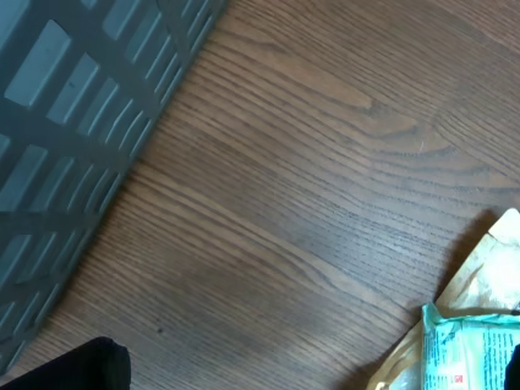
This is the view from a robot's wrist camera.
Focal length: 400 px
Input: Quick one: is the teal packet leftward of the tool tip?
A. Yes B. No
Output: B
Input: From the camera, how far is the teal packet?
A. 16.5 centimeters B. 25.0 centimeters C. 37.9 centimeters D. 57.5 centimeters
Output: B
